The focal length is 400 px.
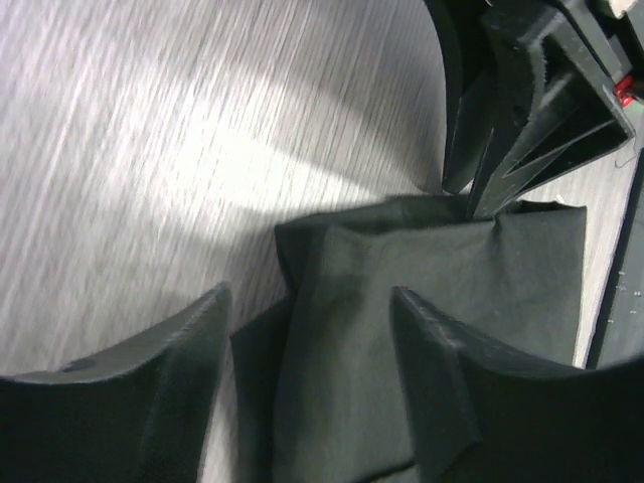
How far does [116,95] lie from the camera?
0.154 m

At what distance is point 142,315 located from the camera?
0.165 m

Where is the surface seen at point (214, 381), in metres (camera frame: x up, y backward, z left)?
(-0.044, -0.126, 0.035)

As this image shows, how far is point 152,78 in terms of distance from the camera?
15.9 centimetres

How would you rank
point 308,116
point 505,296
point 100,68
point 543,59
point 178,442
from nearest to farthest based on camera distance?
1. point 178,442
2. point 543,59
3. point 100,68
4. point 308,116
5. point 505,296

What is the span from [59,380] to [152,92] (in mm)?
134

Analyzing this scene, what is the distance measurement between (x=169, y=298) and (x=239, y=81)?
101 mm

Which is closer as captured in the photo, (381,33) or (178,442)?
(178,442)

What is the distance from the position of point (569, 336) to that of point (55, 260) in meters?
0.263

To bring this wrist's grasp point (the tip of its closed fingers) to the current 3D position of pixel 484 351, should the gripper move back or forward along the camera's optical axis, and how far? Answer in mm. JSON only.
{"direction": "back", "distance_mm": 66}

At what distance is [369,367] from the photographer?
18.9 centimetres

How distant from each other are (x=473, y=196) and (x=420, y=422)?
128 millimetres

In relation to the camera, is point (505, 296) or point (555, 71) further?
point (505, 296)

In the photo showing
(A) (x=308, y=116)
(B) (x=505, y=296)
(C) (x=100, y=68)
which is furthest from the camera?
(B) (x=505, y=296)

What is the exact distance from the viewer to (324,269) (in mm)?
176

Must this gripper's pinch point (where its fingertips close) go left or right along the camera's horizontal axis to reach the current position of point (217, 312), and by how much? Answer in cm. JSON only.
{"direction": "left", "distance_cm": 3.1}

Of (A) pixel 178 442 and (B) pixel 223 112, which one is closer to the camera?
(A) pixel 178 442

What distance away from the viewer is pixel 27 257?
14.4cm

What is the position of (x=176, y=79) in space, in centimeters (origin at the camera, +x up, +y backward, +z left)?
(6.8, -16.4, 6.1)

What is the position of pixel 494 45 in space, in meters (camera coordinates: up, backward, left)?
(0.070, -0.138, -0.060)

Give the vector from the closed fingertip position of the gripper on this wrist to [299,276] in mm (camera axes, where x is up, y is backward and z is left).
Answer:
(3, -34, 7)

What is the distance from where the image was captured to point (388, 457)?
0.192 metres

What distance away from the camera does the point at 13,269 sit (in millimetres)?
143

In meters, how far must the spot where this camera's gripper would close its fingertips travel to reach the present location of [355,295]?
0.039

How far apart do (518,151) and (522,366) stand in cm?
12.8

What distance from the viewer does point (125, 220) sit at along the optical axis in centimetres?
15.9
